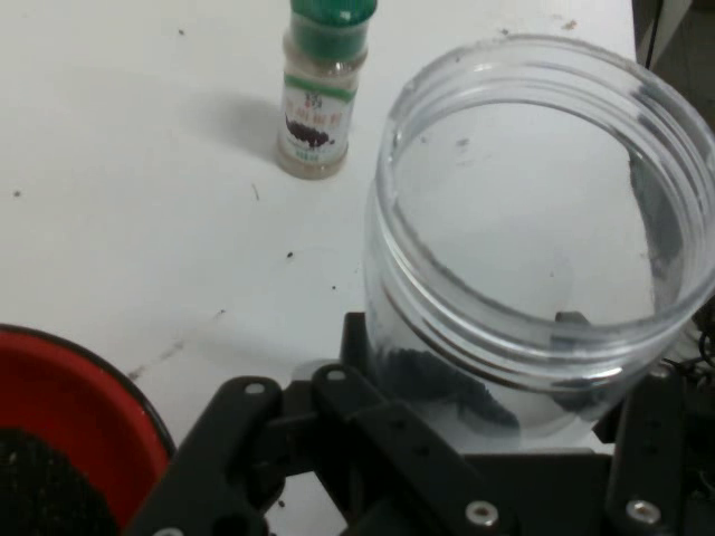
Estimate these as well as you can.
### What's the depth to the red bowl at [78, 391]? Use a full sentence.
The range from the camera to the red bowl at [78, 391] is 9.3 inches.

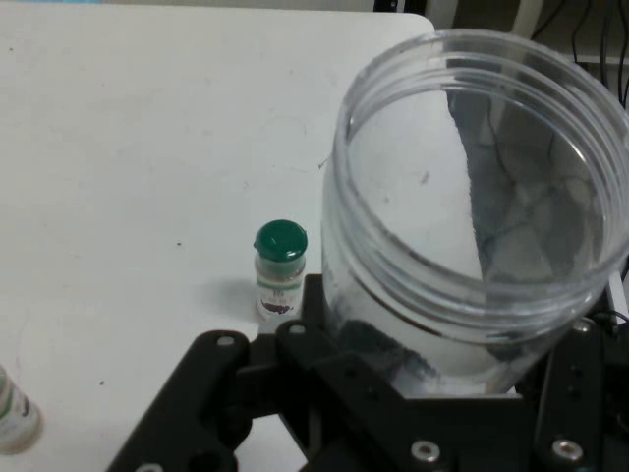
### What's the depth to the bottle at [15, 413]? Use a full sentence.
The range from the camera to the bottle at [15, 413] is 15.6 inches.

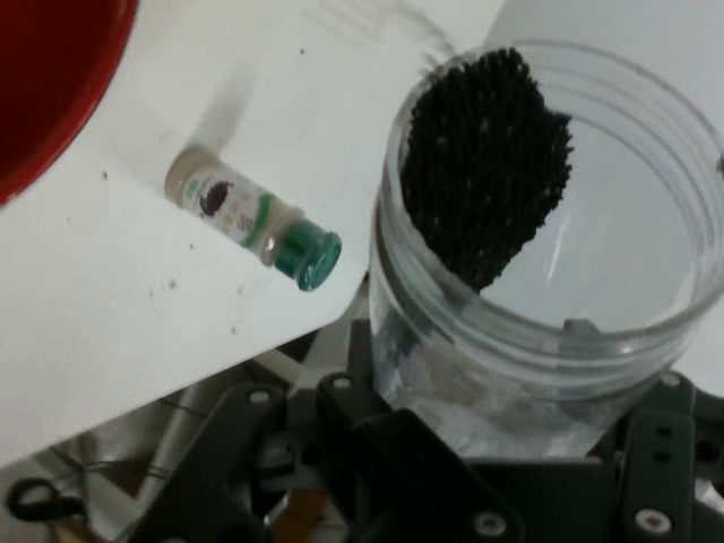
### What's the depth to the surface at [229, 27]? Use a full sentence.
The range from the camera to the surface at [229, 27] is 14.5 inches.

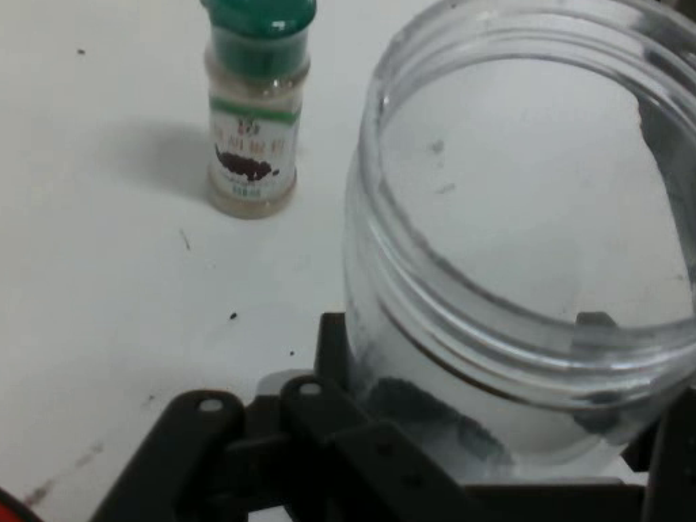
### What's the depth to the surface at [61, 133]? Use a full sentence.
The range from the camera to the surface at [61, 133] is 14.2 inches.

